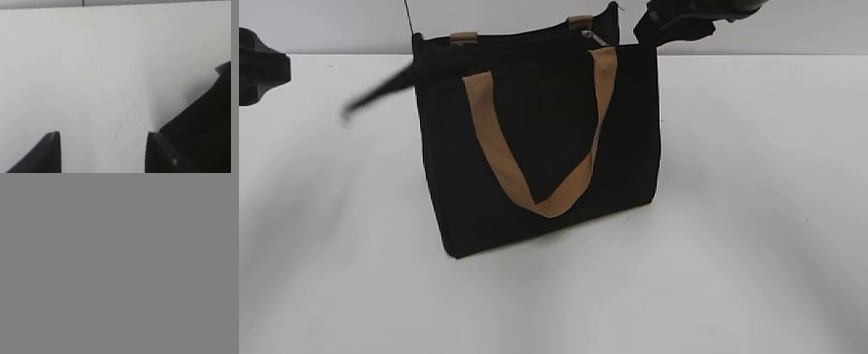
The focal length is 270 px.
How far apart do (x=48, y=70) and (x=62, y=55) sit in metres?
0.034

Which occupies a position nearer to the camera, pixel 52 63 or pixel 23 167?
pixel 23 167

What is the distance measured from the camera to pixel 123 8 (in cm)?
46.7

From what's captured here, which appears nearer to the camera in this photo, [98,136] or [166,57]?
[98,136]

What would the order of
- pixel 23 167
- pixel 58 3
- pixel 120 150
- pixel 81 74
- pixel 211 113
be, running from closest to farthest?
pixel 23 167 < pixel 211 113 < pixel 120 150 < pixel 81 74 < pixel 58 3

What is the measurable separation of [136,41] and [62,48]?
116mm

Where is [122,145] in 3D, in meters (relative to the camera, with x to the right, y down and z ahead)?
(0.008, 0.071, 0.325)

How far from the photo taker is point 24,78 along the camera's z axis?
36.4 cm

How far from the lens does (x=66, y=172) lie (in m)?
0.301

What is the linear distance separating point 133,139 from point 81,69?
125 mm

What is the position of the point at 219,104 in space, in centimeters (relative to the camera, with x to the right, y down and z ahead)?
(8.3, 1.4, 22.2)

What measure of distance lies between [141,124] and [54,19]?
22.6 cm

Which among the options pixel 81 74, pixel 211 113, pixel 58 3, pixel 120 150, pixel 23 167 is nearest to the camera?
pixel 23 167

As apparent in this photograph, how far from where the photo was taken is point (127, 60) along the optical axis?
40.0 cm

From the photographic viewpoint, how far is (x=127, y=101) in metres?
0.360

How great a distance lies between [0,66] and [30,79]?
5.0 centimetres

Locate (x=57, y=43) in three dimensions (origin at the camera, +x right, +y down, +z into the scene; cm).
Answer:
(-8.9, -6.6, 40.7)

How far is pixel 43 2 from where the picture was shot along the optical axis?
1.510 ft

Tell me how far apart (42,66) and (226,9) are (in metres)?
0.336

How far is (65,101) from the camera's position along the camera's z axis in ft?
1.152

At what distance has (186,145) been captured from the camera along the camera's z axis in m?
0.276

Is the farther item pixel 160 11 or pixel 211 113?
pixel 160 11

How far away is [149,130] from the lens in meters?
0.340
